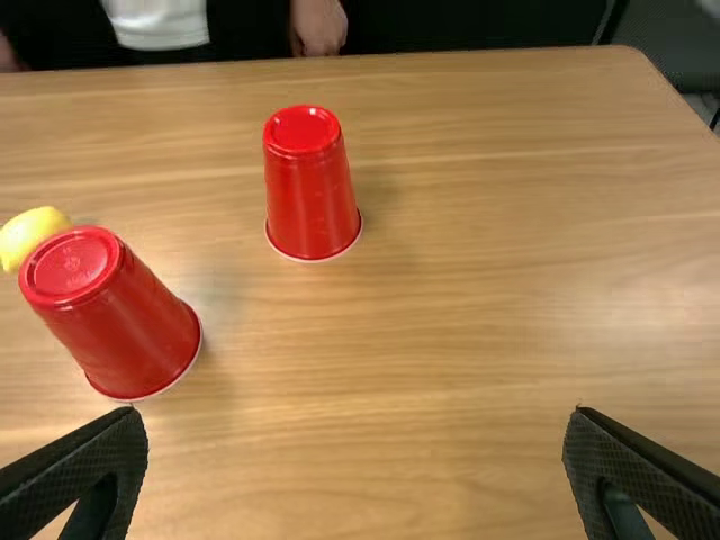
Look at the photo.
Query: If I drew a straight line from the spot at pixel (x=172, y=95) to the spot at pixel (x=389, y=326), how long would it be in cm? Leave out the unit.
Result: 43.8
Query: How far off is the spot at pixel (x=172, y=95) from whoever took this picture in cm? Leave out the unit.
Result: 57.2
Query: What's the depth of the spot at pixel (x=389, y=326) in this frame in cm? Leave out the unit.
Result: 37.0
Query: Is the spot at pixel (x=332, y=189) more than 82 cm from where the picture was taken?
Result: no
Query: Depth of the spot at pixel (x=575, y=140) from the viewer in cm? Leave out the unit.
Result: 50.7
